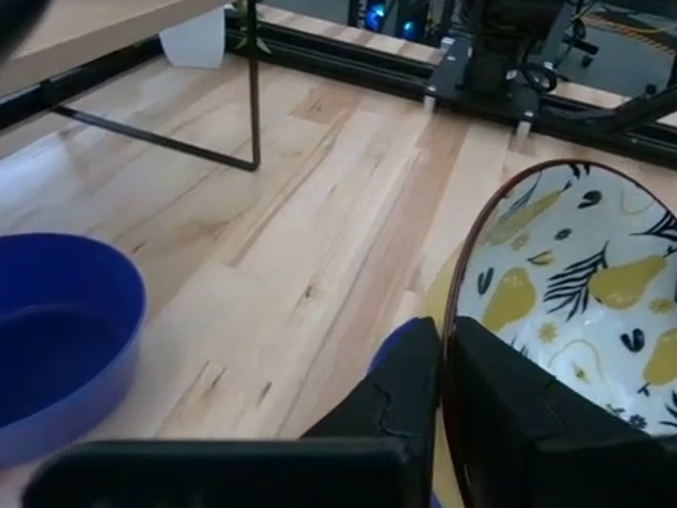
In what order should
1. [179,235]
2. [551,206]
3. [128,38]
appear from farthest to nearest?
1. [179,235]
2. [128,38]
3. [551,206]

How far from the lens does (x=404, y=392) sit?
6.9 centimetres

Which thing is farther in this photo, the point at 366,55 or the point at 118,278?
the point at 366,55

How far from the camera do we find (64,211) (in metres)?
0.377

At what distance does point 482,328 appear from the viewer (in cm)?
9.6

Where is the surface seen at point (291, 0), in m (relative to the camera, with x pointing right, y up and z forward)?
(-0.305, 1.724, 3.423)

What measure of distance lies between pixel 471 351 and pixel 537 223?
0.081 metres

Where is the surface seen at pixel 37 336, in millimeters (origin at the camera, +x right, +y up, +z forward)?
(-160, -44, 286)

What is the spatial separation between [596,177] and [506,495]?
0.117 meters

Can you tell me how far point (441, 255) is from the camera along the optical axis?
0.365 m

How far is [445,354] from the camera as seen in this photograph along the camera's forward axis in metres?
0.095

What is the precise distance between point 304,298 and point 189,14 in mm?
181

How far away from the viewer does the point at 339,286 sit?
336mm

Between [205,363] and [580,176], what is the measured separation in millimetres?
220

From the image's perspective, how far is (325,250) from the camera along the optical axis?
1.188ft

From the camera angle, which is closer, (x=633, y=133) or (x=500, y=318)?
(x=500, y=318)

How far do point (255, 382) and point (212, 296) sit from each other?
71 mm

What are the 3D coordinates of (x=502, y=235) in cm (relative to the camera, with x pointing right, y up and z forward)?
(5.0, 0.5, 14.4)

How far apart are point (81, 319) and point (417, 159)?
0.306 metres

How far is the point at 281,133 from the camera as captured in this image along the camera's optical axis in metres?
0.484

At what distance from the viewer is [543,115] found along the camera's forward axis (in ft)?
1.713

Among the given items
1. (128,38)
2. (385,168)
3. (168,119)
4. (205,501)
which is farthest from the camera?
(168,119)
